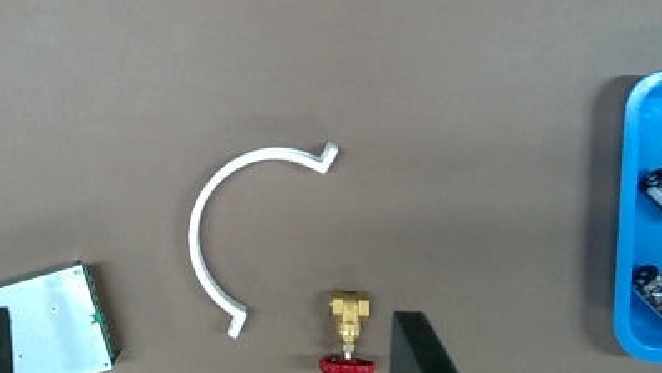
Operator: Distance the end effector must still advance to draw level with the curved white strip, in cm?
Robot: About 43.2 cm.
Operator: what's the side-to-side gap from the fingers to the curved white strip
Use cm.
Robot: 3.7 cm to the right.
